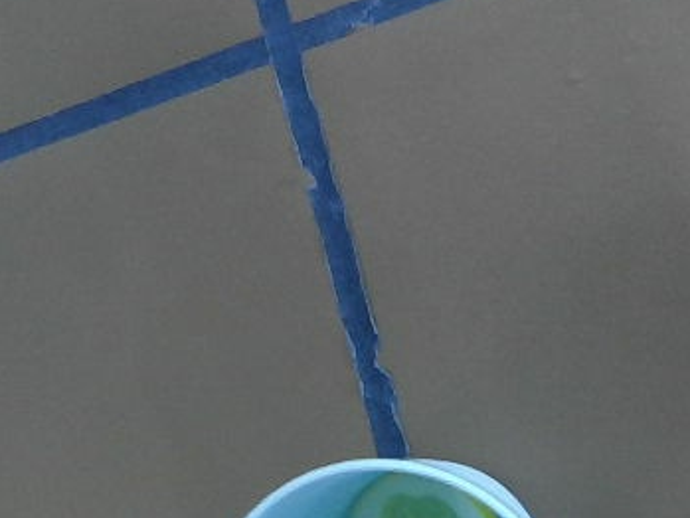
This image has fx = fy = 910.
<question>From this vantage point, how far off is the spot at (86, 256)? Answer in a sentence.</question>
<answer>Looking through the camera, the spot at (86, 256) is about 0.291 m away.</answer>
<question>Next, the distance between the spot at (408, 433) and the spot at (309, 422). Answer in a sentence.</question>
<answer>Going straight from the spot at (408, 433) to the spot at (309, 422) covers 0.029 m.</answer>
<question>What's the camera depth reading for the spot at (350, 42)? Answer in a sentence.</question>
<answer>Looking through the camera, the spot at (350, 42) is about 0.276 m away.</answer>
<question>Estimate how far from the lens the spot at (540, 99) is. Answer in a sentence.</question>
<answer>From the lens, the spot at (540, 99) is about 0.261 m away.</answer>
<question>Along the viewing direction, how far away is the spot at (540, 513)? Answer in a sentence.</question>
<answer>The photo places the spot at (540, 513) at a depth of 0.252 m.</answer>
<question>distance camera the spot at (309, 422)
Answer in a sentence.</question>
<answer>The spot at (309, 422) lies at roughly 0.270 m from the camera.</answer>
